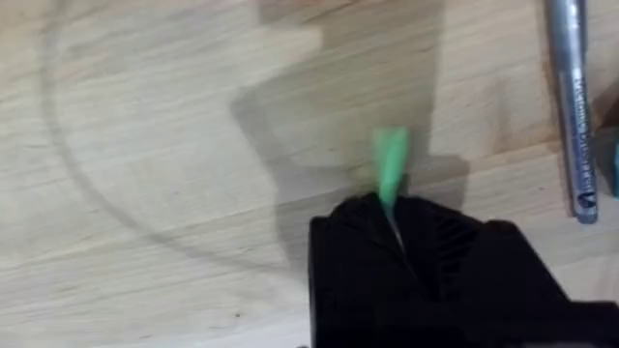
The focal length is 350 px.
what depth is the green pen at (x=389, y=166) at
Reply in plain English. The estimated depth of the green pen at (x=389, y=166) from the camera is 197 millimeters.
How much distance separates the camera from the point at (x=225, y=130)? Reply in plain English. From the viewpoint of this photo, the point at (x=225, y=130) is 187 millimeters away.
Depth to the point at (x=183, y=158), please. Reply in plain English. The point at (x=183, y=158) appears at a camera distance of 192 millimeters.
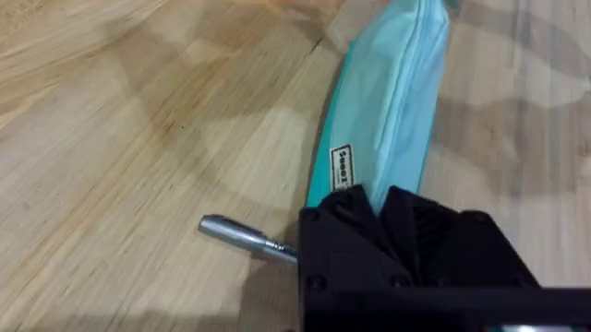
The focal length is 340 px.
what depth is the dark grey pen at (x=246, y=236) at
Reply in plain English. The estimated depth of the dark grey pen at (x=246, y=236) from the camera is 220 millimeters.
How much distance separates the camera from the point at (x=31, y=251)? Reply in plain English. From the viewpoint of this photo, the point at (x=31, y=251) is 193 millimeters away.
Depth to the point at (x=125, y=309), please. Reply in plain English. The point at (x=125, y=309) appears at a camera distance of 193 millimeters.
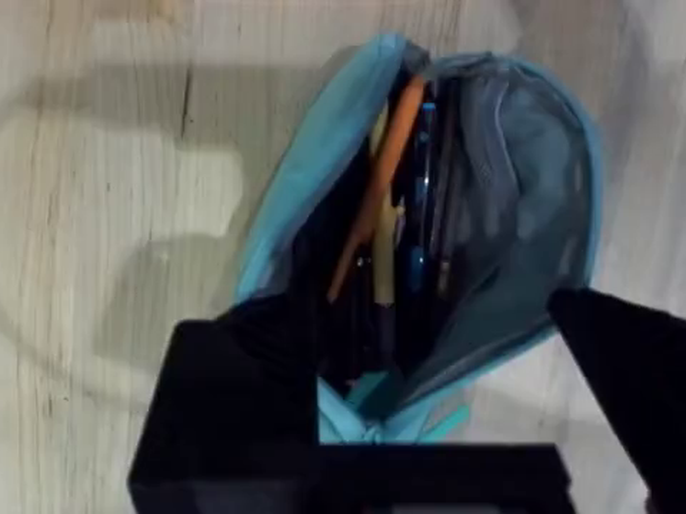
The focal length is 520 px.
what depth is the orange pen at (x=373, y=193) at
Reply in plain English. The estimated depth of the orange pen at (x=373, y=193) from the camera is 247 millimeters.
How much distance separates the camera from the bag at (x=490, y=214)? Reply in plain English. From the viewpoint of this photo, the bag at (x=490, y=214) is 246 millimeters away.
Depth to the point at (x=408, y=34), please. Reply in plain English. The point at (x=408, y=34) appears at a camera distance of 272 millimeters.
